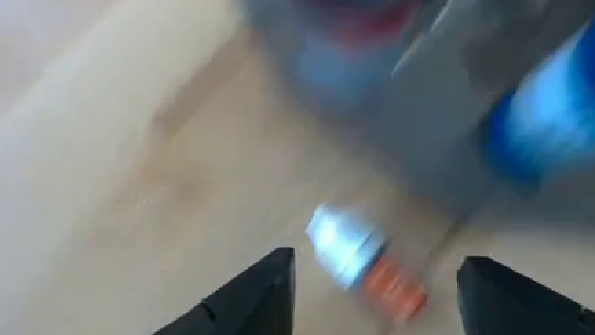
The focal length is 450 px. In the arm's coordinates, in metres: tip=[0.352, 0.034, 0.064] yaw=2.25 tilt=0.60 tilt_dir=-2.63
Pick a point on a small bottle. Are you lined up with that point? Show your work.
Small bottle: pixel (350, 243)
Spot straight below the gripper: (350, 281)
Offset right in the image ≈ 0.000 m
Offset up in the image ≈ 0.014 m
Image right, in the arm's axes = (cos(yaw), sin(yaw)) = (cos(2.25), sin(2.25)) = (-0.628, 0.778)
Image up, in the arm's axes = (-sin(yaw), cos(yaw)) = (-0.778, -0.628)
Move = offset right × image right + offset up × image up = 0.000 × (-0.628, 0.778) + 0.014 × (-0.778, -0.628) = (-0.011, -0.009) m
Goal = tip + move = (0.352, 0.034) + (-0.011, -0.009) = (0.341, 0.025) m
Distance to move = √((-0.011)² + (-0.009)²) = 0.014 m
Lined up (within 0.02 m)? 0.014 < 0.02, so yes
